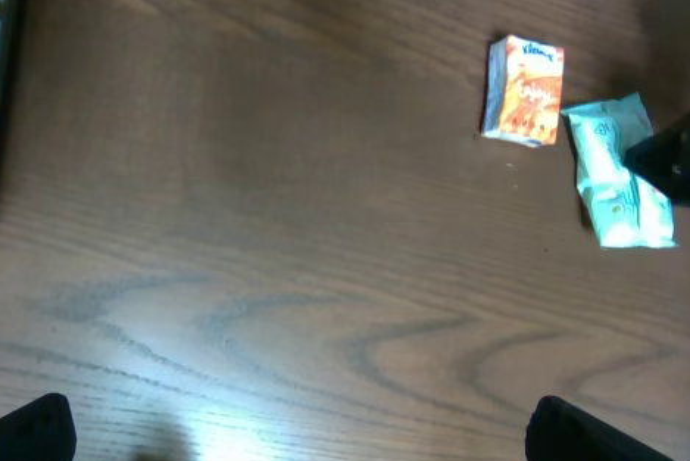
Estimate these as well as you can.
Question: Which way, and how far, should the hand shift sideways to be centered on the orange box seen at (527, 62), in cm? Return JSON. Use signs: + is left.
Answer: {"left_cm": -17.0}

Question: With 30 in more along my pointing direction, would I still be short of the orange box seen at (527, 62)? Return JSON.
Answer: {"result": false}

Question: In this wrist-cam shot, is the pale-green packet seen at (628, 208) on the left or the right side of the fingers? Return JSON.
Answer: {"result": "right"}

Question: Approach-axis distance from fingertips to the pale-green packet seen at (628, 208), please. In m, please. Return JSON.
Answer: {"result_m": 0.281}

